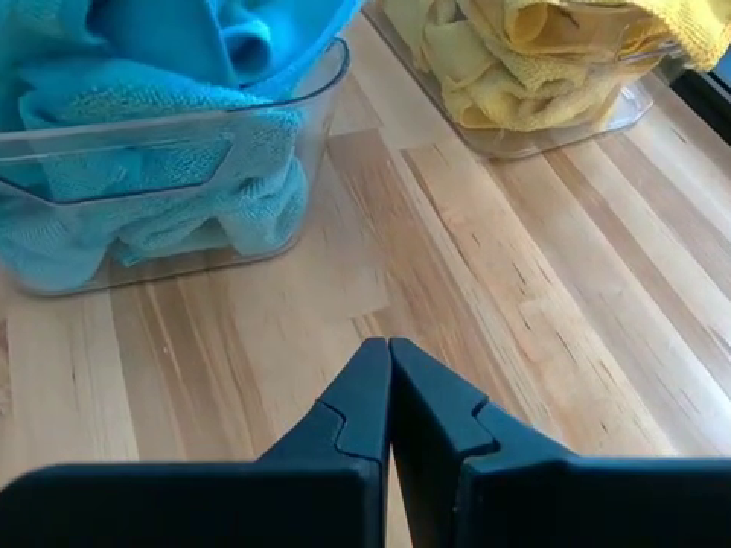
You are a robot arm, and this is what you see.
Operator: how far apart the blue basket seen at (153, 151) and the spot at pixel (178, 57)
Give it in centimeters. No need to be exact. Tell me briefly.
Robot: 3 cm
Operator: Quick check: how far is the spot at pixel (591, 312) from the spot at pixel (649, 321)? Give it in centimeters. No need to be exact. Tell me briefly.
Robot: Around 3 cm, point to point.
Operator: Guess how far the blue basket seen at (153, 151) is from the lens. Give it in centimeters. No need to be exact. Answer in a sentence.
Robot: The camera is 17 cm from the blue basket seen at (153, 151).
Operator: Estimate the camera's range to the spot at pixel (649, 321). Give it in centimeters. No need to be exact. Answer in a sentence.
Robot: It's 27 cm away.
